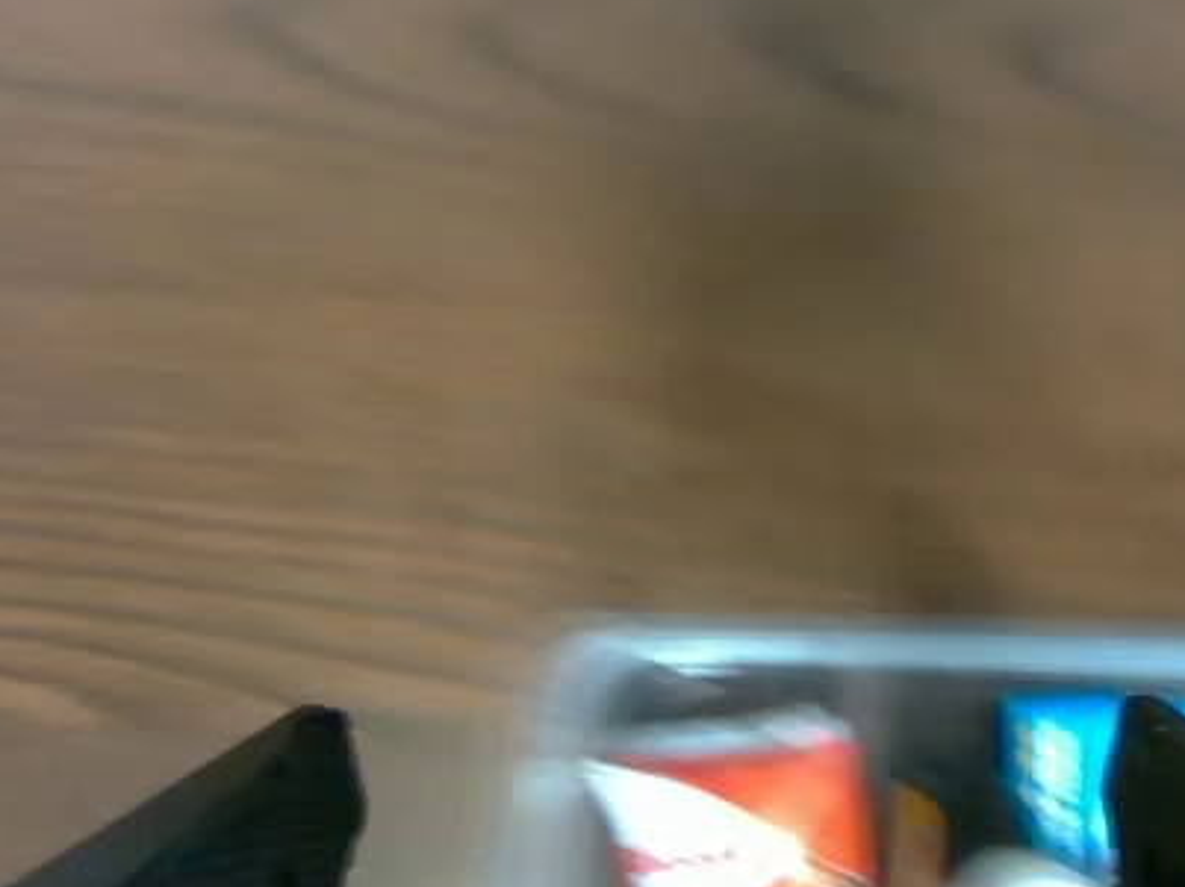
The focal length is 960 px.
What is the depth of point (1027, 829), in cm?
27.5
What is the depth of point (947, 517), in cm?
31.7
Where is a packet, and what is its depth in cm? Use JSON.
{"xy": [732, 794], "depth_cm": 25.5}
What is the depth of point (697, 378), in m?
0.33
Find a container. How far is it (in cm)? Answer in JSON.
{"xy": [915, 679], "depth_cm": 30.4}
